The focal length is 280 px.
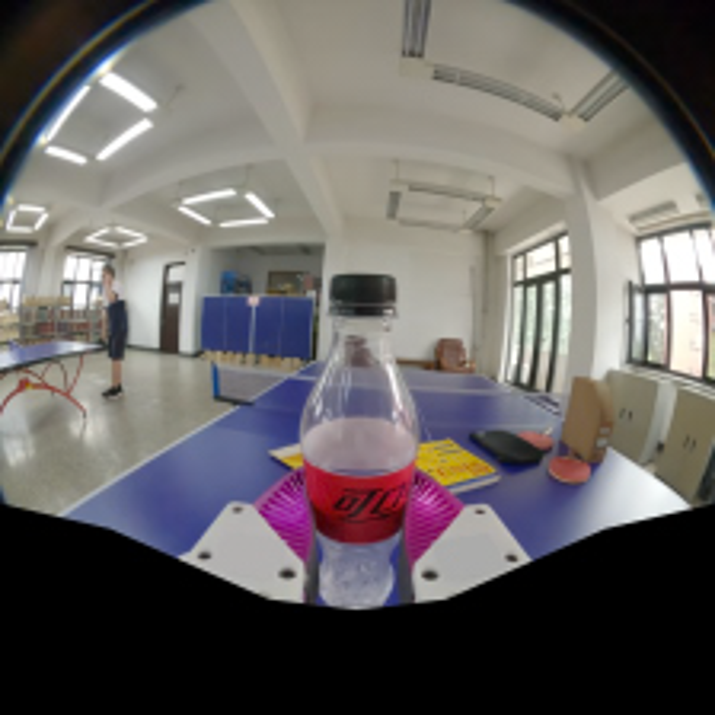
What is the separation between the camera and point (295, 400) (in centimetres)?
127.3

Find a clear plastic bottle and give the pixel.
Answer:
(359, 432)

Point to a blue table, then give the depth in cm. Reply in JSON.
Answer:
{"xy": [193, 470], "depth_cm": 54.8}

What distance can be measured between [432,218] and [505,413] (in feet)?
18.392

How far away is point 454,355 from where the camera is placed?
5910 millimetres

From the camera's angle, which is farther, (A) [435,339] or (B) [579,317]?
(A) [435,339]

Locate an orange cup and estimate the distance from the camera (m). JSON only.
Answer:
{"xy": [572, 467], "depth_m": 0.591}

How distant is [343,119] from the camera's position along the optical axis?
2.219 m

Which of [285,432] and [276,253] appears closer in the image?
[285,432]

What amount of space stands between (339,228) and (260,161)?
2889mm

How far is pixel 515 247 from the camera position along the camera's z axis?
4744mm

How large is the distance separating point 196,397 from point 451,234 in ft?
20.666

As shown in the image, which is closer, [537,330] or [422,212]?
[537,330]

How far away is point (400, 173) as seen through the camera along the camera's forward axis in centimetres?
382.0

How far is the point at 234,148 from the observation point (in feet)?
7.644

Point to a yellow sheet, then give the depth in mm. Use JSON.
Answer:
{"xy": [451, 467], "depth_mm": 662}

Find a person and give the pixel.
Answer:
[113, 320]

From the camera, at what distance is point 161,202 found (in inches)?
160.92

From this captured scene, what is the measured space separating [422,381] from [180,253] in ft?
26.638

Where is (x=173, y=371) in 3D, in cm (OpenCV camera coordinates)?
(-384.6, 31.6, 490.9)

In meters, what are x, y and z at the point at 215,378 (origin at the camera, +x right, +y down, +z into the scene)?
(-0.637, 0.096, 1.132)

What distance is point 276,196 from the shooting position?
4816mm
